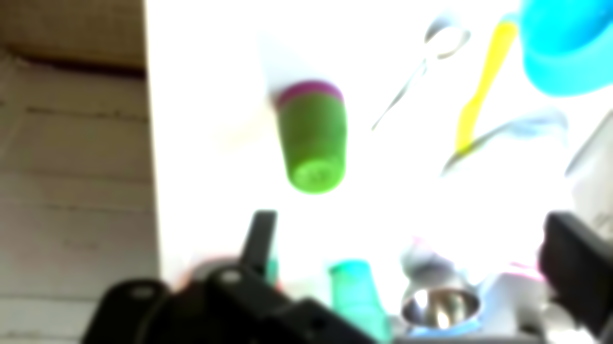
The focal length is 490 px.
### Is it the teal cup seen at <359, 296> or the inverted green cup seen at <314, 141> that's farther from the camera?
The teal cup.

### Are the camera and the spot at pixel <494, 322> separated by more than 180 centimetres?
Nope.

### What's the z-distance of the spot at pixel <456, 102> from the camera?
Approx. 53.4 centimetres.

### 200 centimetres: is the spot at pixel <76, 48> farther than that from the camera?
Nope.

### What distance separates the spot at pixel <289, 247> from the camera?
Approx. 71.2 centimetres.

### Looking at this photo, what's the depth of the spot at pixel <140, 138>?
Approx. 143.5 centimetres.

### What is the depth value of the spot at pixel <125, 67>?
Approx. 157.5 centimetres.

